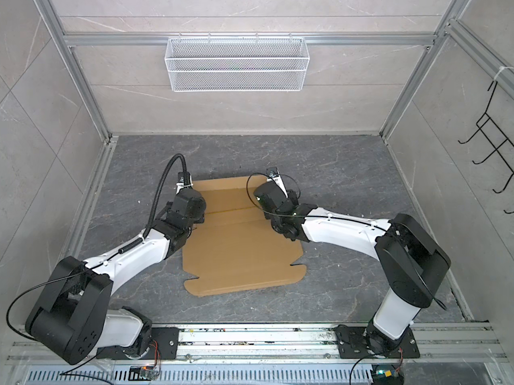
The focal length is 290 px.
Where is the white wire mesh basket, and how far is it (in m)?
(209, 63), 0.919 m
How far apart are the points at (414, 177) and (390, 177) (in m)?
0.096
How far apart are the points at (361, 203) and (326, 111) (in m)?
0.396
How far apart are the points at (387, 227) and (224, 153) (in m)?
0.742
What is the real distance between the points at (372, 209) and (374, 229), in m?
0.549
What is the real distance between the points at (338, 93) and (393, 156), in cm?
37.2
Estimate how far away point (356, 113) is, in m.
1.214
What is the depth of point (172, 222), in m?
0.690
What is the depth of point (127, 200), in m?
1.035
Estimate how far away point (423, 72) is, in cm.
102.0
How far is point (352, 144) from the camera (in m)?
1.211
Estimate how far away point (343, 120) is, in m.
1.230
